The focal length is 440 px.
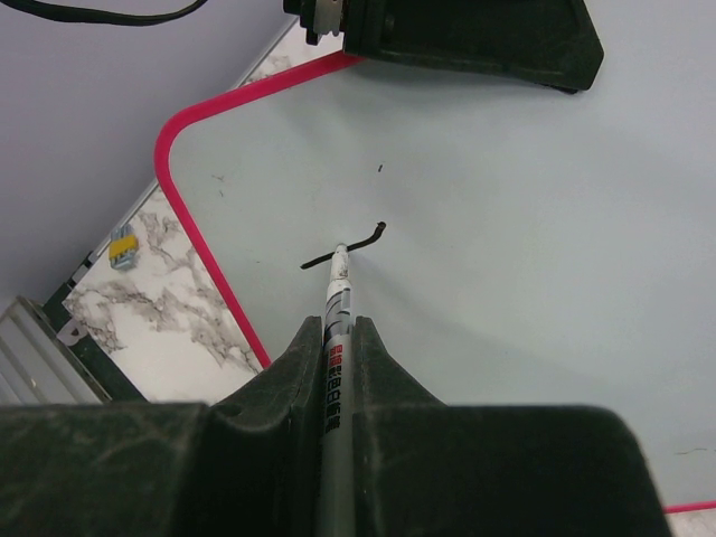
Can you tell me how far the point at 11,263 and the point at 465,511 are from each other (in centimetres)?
61.2

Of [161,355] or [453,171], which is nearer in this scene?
[453,171]

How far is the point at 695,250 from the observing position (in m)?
0.18

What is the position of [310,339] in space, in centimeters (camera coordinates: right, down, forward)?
(-1.4, 1.9, 12.1)

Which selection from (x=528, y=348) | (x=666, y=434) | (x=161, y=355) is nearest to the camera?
(x=528, y=348)

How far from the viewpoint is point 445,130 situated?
16.1cm

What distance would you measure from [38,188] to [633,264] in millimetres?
555

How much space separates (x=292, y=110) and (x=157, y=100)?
1.476 feet

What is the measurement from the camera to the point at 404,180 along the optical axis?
0.17 meters

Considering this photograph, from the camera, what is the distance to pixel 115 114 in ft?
1.62

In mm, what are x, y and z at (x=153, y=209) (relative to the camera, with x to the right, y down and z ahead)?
(-242, -71, 510)

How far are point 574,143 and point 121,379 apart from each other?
461mm

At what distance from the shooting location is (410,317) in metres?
0.20

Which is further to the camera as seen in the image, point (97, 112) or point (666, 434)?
point (97, 112)

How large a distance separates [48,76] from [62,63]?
19mm

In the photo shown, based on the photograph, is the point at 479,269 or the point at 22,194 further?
the point at 22,194

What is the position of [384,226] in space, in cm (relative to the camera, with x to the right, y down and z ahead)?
(1.0, -1.8, 18.0)

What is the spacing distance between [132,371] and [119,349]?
0.109ft

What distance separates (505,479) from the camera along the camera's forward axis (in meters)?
0.03

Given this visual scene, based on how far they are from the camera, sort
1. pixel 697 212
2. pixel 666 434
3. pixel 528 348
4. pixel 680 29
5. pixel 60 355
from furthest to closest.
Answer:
pixel 60 355, pixel 666 434, pixel 528 348, pixel 697 212, pixel 680 29

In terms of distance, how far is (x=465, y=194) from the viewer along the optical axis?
0.17m

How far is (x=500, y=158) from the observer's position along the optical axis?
0.16m

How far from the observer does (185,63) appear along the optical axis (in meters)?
0.53
